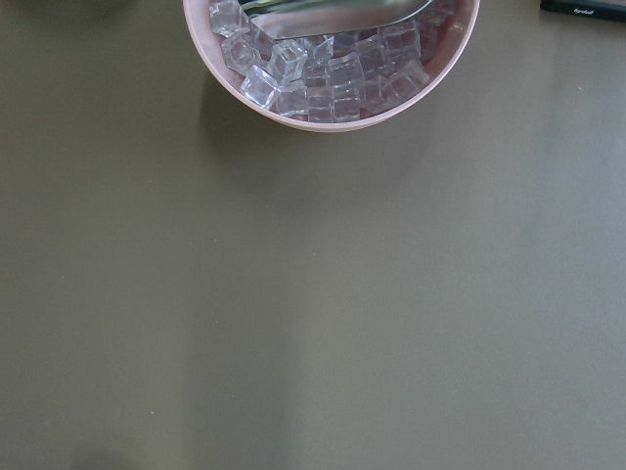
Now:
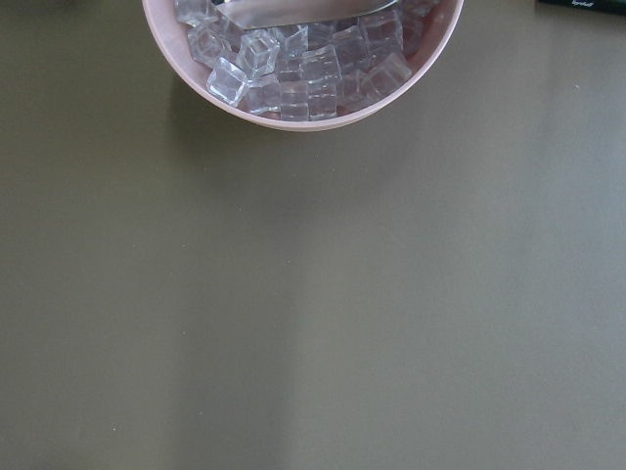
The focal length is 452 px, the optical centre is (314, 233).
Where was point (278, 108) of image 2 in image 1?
[305, 111]
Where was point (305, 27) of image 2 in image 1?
[331, 37]
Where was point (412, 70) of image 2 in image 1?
[430, 75]
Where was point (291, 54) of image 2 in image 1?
[318, 61]
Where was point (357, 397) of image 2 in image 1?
[379, 380]
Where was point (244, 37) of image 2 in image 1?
[275, 46]
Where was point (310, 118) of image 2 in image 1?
[335, 120]
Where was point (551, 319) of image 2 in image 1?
[559, 305]
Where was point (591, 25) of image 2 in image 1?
[592, 32]
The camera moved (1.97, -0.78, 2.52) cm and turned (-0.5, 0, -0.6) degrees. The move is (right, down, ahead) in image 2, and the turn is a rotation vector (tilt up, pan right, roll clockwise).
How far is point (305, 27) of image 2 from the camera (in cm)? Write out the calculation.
Match in image 1: (331, 37)
Lens distortion: small
Corrected for the turn = (331, 37) rotated by (0.5, 0, 0.6) degrees = (333, 32)
Disparity in x = 333 − 305 = 28 px
Pixels from centre = 333 − 314 = 19 px
Depth = (focal length × move right − pixels from centre × move ahead) / disparity = (452 × 1.97 − 19 × 2.52) / 28 = (890.44 − 47.88) / 28 = 842.56 / 28 = 30.1 cm
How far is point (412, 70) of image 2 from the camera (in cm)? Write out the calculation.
Match in image 1: (430, 75)
Lens distortion: small
Corrected for the turn = (430, 75) rotated by (0.5, 0, 0.6) degrees = (432, 72)
Disparity in x = 432 − 412 = 20 px
Pixels from centre = 432 − 314 = 118 px
Depth = (focal length × move right − pixels from centre × move ahead) / disparity = (452 × 1.97 − 118 × 2.52) / 20 = (890.44 − 297.36) / 20 = 593.08 / 20 = 29.7 cm
